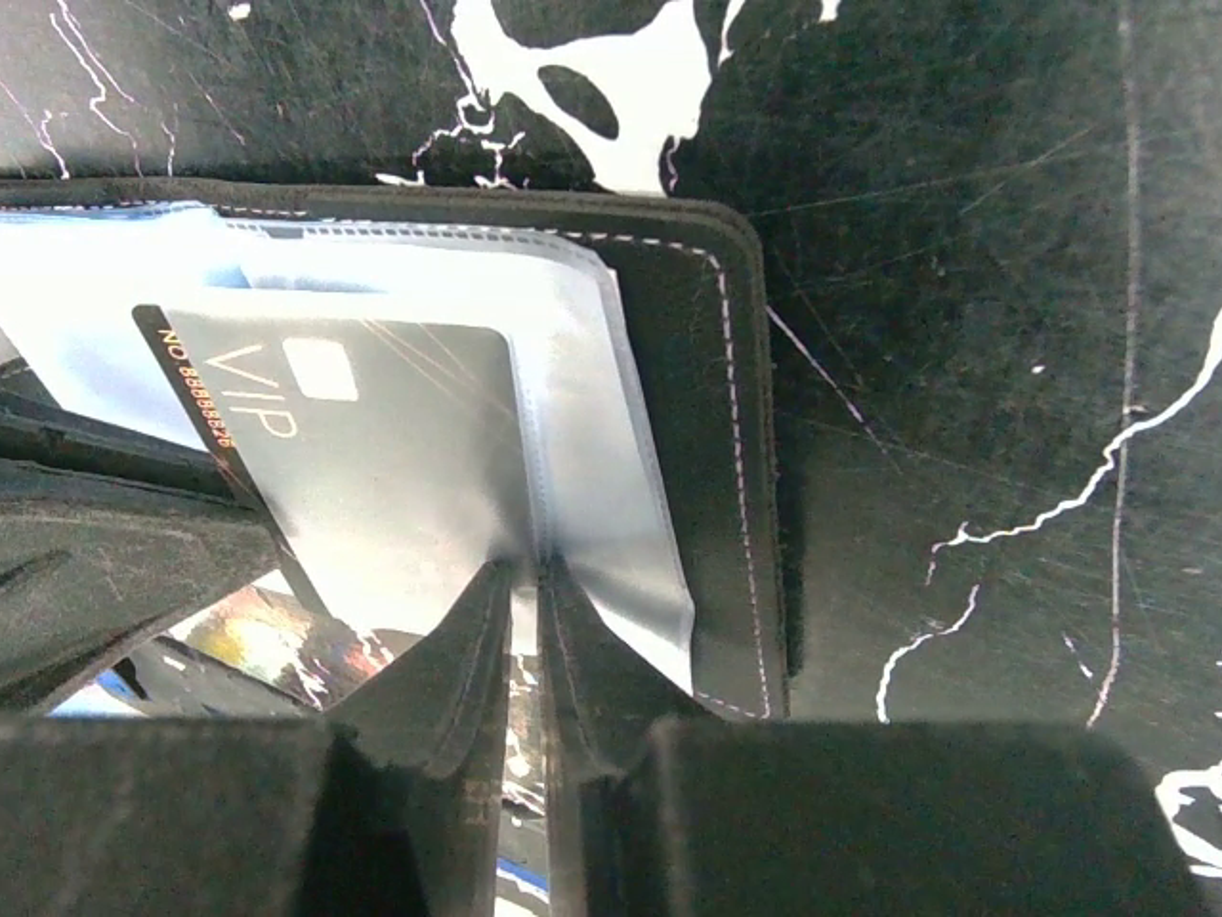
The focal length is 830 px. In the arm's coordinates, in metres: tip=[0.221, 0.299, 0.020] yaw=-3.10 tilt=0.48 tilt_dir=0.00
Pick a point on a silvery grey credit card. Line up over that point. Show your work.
Silvery grey credit card: pixel (354, 415)
Where the gripper would land: (508, 534)
Gap right in the image ~ -0.017 m
Gap up in the image ~ 0.037 m
Image right, in the arm's axes = (cos(yaw), sin(yaw)) = (cos(-3.10), sin(-3.10)) = (-0.999, -0.042)
Image up, in the arm's axes = (-sin(yaw), cos(yaw)) = (0.042, -0.999)
Move = gap right * image right + gap up * image up = -0.017 * (-0.999, -0.042) + 0.037 * (0.042, -0.999) = (0.019, -0.036) m
New position = tip + move = (0.221, 0.299) + (0.019, -0.036) = (0.240, 0.263) m
Distance to move = sqrt(0.019**2 + (-0.036)**2) = 0.041 m
Already lined up (within 0.02 m)? 0.041 >= 0.02, so no
